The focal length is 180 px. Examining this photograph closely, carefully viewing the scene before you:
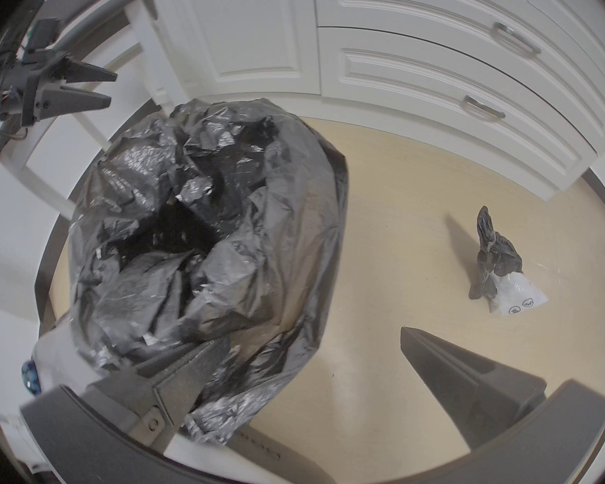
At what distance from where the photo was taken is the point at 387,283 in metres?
0.300

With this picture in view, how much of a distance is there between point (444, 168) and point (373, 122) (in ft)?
0.753

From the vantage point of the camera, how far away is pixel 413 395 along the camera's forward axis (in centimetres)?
21.8

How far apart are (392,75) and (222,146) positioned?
0.427m

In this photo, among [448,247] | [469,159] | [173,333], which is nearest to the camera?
[173,333]

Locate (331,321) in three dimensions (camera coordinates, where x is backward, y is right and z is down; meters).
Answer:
(-0.288, 0.047, 0.130)

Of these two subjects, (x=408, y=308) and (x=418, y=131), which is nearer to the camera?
(x=408, y=308)

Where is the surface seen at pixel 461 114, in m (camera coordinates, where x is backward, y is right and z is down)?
(-0.289, 0.370, -0.302)

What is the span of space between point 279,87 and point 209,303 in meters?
0.587

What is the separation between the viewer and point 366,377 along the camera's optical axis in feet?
0.799

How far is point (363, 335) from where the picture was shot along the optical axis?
27.2cm

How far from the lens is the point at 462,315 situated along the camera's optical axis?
254 millimetres

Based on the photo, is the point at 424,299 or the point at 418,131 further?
the point at 418,131

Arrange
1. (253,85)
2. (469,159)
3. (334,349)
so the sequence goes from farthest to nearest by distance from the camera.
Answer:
(253,85) > (469,159) > (334,349)

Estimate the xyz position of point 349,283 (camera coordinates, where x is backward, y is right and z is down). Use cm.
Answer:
(-31.0, 8.1, 7.2)

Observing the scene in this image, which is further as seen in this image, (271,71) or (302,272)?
(271,71)

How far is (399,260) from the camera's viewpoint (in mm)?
313

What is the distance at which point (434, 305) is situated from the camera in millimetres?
271

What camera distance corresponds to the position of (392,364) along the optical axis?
0.245 m

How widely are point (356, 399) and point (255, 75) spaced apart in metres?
0.778

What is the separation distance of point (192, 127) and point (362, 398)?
41.3 centimetres

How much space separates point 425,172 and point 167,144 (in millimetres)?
498

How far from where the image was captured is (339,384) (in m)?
0.245
